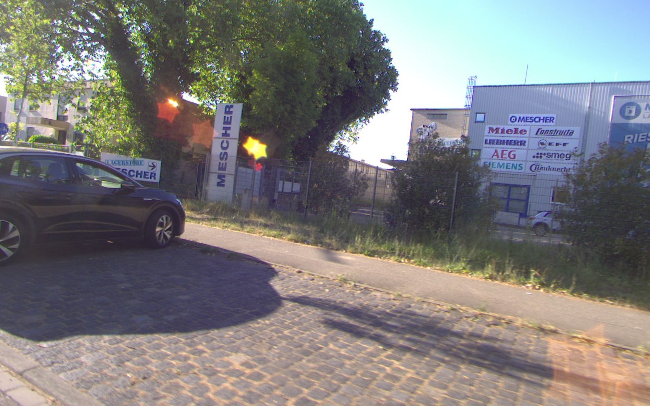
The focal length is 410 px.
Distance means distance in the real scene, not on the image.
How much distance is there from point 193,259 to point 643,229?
406 inches

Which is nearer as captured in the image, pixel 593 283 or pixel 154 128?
pixel 593 283

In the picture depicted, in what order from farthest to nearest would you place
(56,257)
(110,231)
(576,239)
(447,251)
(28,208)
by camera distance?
(576,239)
(447,251)
(110,231)
(56,257)
(28,208)

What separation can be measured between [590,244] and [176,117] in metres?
22.9

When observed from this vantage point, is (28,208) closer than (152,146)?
Yes

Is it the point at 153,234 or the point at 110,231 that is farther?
the point at 153,234

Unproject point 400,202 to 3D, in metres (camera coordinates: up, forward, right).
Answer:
(0.02, 13.06, 2.39)

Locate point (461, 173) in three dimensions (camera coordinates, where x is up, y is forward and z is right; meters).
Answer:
(0.86, 12.55, 4.13)

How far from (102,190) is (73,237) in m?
0.96

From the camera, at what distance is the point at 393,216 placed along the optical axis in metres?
13.8

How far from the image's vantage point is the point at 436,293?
21.4ft

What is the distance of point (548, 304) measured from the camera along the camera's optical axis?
6.64 metres

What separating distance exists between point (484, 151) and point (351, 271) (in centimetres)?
3389

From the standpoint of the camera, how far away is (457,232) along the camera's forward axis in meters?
11.7

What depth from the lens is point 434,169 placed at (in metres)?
12.6

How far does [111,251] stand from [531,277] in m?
8.09

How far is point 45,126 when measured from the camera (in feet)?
101

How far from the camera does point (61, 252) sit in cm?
687

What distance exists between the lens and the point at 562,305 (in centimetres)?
663

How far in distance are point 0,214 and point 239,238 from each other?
5124 mm

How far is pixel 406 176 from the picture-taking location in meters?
12.9

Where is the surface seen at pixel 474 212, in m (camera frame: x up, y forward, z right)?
(-0.27, 11.95, 4.30)

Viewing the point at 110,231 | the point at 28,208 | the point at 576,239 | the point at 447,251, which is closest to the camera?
the point at 28,208
